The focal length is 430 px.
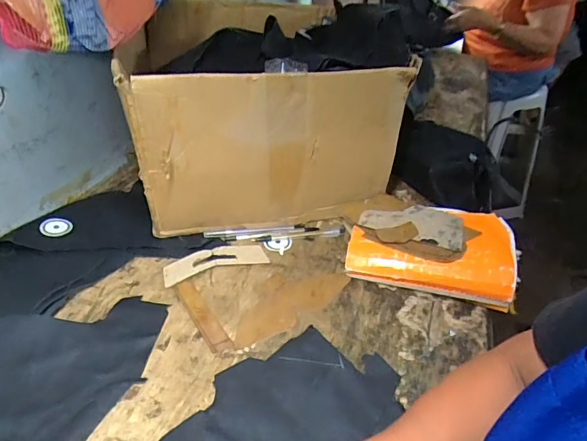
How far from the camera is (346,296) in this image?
533mm

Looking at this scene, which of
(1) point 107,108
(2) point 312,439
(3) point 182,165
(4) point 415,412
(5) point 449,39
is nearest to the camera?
(4) point 415,412

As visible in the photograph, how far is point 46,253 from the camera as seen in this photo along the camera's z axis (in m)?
0.570

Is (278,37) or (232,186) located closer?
(232,186)

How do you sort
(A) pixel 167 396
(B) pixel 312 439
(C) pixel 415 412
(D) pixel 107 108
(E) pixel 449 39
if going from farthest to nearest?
(E) pixel 449 39
(D) pixel 107 108
(A) pixel 167 396
(B) pixel 312 439
(C) pixel 415 412

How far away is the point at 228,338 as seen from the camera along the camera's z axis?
18.80 inches

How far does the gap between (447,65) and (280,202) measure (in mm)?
796

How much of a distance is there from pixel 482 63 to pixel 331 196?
856 mm

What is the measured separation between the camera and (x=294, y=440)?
14.99 inches

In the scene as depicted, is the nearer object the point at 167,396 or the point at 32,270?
the point at 167,396

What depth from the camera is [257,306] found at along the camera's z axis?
516 millimetres

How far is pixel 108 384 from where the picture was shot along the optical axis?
1.403 ft

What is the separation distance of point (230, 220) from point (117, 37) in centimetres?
26.7

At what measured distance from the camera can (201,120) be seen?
0.487 m

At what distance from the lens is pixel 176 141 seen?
0.497 meters

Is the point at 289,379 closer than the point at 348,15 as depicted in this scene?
Yes

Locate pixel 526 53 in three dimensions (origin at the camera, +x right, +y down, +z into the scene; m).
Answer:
(0.719, -0.516, 1.315)

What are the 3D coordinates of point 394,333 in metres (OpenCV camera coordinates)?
(0.116, 0.129, 0.488)

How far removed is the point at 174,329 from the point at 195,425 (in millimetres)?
120

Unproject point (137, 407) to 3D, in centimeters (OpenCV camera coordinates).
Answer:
(-15.1, 18.1, 41.2)

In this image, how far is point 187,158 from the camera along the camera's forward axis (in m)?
0.518

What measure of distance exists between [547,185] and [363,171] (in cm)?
147.4
